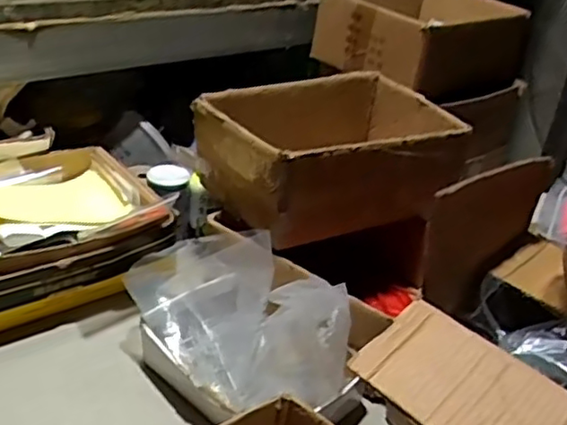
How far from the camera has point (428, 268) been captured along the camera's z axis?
0.687 meters

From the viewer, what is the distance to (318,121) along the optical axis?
1101 millimetres

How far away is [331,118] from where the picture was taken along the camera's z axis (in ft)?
3.666

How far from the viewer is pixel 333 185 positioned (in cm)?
87.2

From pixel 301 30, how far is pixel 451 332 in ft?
2.447

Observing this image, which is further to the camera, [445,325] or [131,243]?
[131,243]

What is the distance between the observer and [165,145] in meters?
1.117

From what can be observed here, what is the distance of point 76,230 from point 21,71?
248mm

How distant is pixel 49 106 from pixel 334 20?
55.0 cm

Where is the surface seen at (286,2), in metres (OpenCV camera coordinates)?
(0.006, -0.373, 1.167)

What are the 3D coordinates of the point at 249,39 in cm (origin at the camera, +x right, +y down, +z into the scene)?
(-6.1, -31.2, 118.8)

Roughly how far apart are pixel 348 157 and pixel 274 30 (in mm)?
452

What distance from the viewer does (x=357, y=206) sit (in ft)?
3.044

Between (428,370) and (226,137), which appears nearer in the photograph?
(428,370)

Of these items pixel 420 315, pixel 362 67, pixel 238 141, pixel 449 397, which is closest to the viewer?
pixel 449 397

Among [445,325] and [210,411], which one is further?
[210,411]

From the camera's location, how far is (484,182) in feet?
2.249

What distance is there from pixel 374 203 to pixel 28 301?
0.486 meters

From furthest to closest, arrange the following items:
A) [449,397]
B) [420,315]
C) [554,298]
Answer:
1. [554,298]
2. [420,315]
3. [449,397]

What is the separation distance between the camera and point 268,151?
0.802 meters

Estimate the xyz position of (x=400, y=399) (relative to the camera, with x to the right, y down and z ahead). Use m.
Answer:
(0.109, 0.174, 0.604)

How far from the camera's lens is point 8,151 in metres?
0.961

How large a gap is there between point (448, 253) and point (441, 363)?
0.381ft
